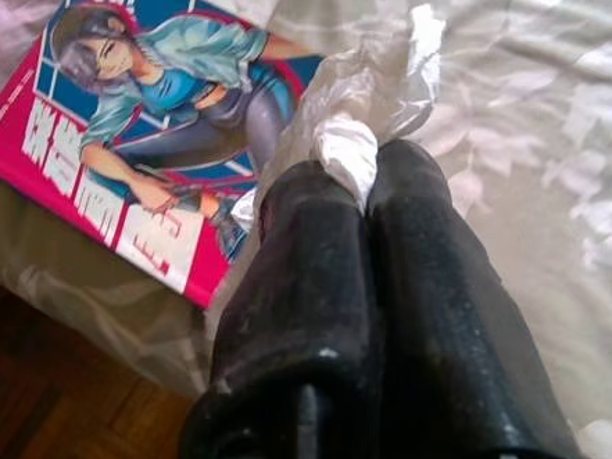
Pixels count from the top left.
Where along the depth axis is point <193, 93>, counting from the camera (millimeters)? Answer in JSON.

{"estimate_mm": 319}

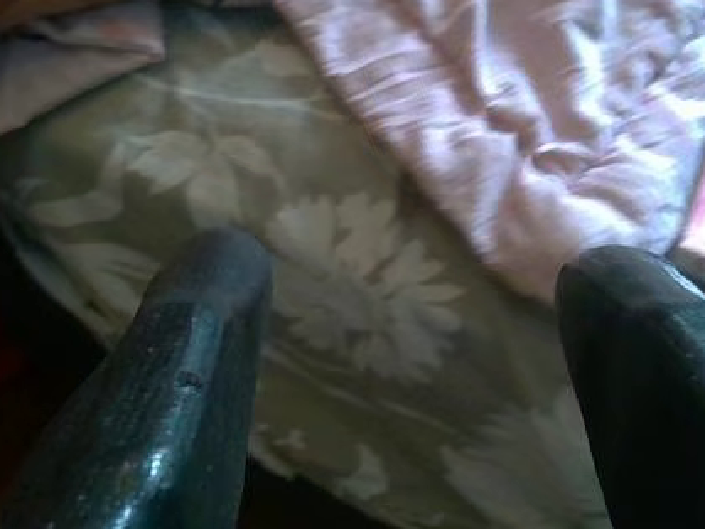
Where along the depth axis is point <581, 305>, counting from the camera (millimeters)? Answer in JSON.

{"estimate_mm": 93}

